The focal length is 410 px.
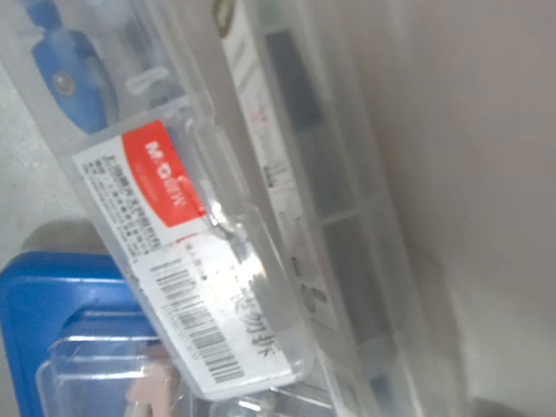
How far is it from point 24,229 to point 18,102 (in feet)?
0.11

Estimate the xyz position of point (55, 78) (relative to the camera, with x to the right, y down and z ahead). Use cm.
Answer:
(-4.5, -2.5, 9.4)

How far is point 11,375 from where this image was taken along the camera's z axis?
13.4 cm

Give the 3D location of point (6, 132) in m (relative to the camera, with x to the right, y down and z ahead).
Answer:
(-0.065, -0.017, 0.113)

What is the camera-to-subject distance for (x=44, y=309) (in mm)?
123

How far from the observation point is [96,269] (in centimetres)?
11.7

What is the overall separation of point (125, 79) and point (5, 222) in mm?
60

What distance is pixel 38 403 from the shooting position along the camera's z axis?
0.448 ft

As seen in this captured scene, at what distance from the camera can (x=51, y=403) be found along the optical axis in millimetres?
135

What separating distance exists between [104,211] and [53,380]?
67 mm

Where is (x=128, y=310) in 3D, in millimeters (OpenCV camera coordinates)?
(-39, 26, 118)

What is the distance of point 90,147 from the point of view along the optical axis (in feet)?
0.30

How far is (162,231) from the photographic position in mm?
89

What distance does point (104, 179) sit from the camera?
0.300 ft

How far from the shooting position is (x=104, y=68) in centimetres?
9.0
